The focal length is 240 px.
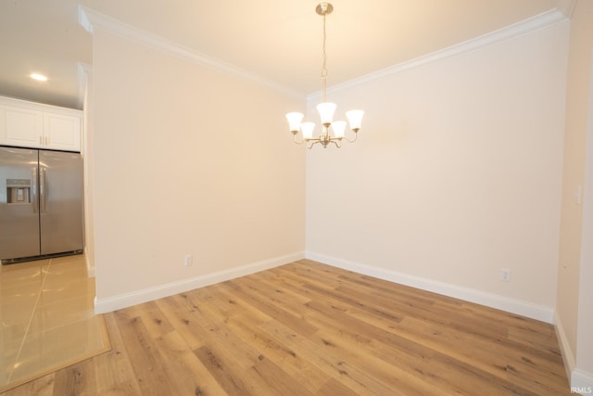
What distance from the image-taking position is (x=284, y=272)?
11.8 ft

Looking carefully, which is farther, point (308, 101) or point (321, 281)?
point (308, 101)

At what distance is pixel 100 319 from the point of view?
2.24 m

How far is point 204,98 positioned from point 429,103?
8.86ft

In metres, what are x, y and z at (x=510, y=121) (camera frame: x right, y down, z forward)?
(2.09, -0.75, 2.38)

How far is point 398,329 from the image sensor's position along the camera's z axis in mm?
2123

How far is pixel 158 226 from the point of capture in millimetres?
2686

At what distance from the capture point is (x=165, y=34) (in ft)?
8.29

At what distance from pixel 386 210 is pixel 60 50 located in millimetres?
4324

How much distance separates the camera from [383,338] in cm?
199

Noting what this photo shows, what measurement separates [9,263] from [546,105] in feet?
23.9

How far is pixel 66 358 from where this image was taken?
5.71 feet

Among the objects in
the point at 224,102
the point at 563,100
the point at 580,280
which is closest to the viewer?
the point at 580,280

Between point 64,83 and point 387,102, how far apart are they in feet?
15.5

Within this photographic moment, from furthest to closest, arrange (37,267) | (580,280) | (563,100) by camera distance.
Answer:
(37,267) → (563,100) → (580,280)

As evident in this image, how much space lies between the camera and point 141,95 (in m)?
2.53

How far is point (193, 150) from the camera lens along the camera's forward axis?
9.51ft

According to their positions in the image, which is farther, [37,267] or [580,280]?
[37,267]

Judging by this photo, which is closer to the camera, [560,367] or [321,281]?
[560,367]

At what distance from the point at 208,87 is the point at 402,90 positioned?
243 cm

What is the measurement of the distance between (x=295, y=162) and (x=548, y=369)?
11.4ft

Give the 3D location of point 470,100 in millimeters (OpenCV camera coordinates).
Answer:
(1850, -1036, 2590)

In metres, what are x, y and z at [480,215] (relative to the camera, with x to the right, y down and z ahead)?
(1.93, 0.18, 2.55)
